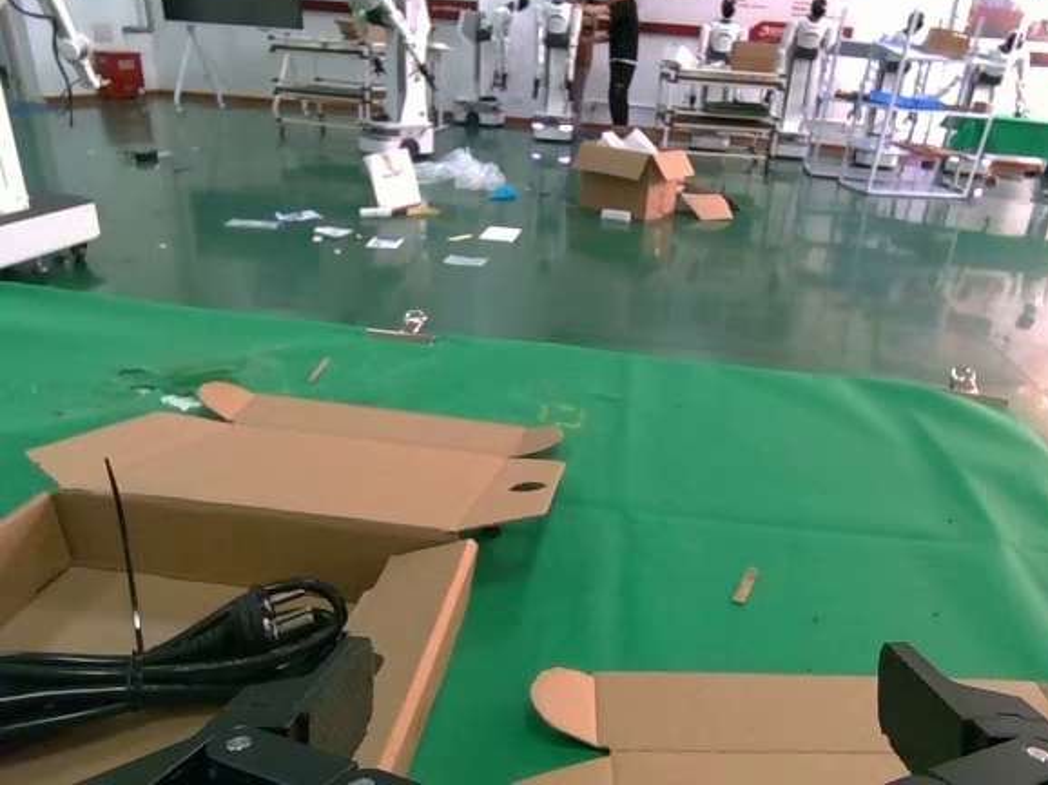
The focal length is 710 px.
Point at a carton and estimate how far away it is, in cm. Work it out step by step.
Pixel: (635, 182)
Edges: (628, 212), (635, 150)
Apparent size = sqrt((635 - 628)**2 + (212 - 150)**2) = 62 px
True size ~ 34.5 cm
Distance from the camera = focal length * true size / apparent size = 710 * 34.5 / 62 = 395.1 cm
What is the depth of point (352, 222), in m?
3.72
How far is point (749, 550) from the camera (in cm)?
47.6
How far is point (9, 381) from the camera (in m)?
0.60
